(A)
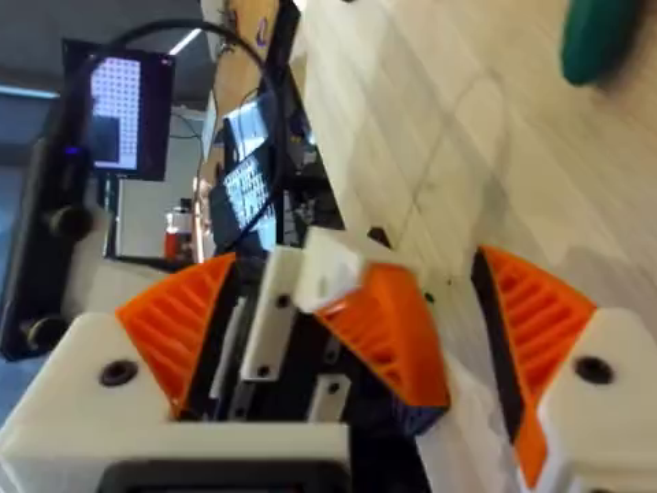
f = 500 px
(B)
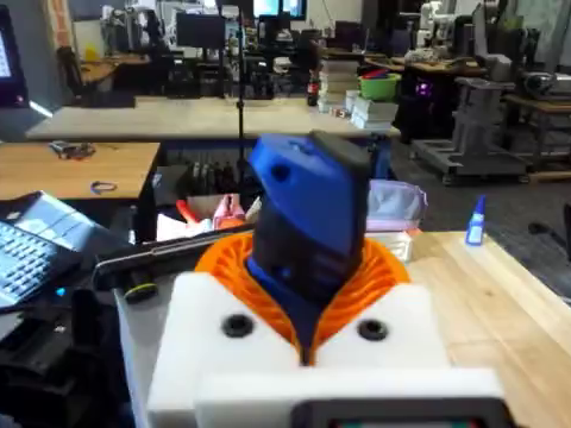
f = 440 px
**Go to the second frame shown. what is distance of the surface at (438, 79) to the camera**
About 416.9 cm.

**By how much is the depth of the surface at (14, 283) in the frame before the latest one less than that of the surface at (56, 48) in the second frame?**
292.6 cm.

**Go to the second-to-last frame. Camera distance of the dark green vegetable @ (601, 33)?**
About 26.5 cm.

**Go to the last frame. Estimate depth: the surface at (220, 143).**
About 225.5 cm.

